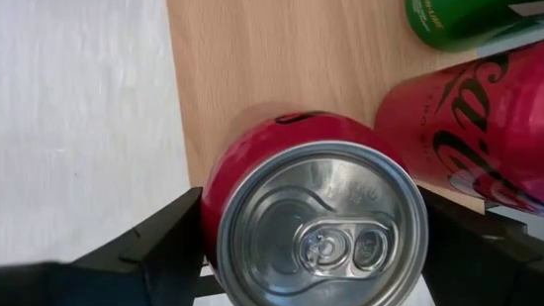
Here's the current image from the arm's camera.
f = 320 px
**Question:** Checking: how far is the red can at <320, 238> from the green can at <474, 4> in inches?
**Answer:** Approximately 5.6 inches

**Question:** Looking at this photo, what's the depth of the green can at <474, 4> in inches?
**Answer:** Approximately 5.9 inches

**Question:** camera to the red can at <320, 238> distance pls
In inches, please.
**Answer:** Approximately 3.1 inches

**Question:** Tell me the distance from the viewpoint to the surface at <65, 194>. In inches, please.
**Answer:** Approximately 13.0 inches

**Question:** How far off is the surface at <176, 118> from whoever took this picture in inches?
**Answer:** Approximately 13.3 inches

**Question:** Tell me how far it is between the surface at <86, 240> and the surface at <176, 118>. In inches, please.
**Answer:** Approximately 6.3 inches

